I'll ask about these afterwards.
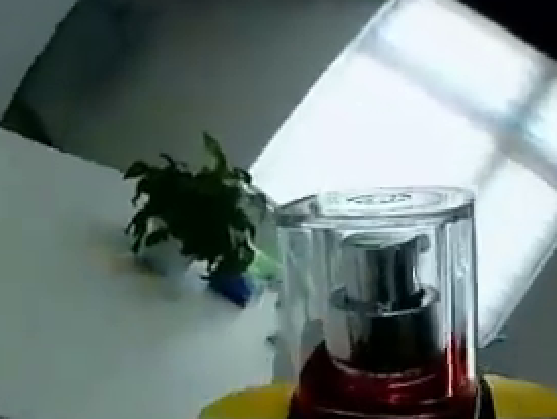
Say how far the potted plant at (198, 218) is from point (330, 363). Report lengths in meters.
Roughly 1.0 m.
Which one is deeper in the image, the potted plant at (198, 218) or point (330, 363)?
The potted plant at (198, 218).
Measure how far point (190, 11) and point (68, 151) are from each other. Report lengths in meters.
Roughly 1.4 m.
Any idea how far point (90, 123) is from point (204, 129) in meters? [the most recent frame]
Roughly 1.0 m.
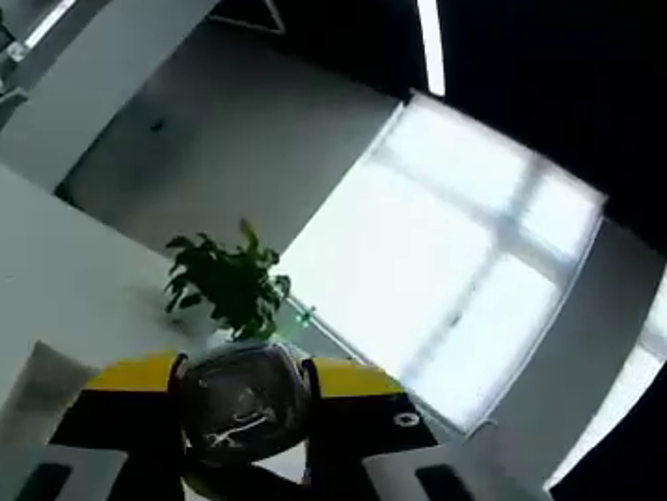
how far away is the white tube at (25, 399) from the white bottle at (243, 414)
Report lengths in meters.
Roughly 0.3 m.
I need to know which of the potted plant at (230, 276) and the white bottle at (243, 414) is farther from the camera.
The potted plant.
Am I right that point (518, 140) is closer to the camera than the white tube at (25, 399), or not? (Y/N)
N.
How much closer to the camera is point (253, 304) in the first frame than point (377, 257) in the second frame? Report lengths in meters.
1.2 m.
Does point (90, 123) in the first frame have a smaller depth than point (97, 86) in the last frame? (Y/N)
N.
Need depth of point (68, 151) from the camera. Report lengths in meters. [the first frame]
Roughly 3.1 m.
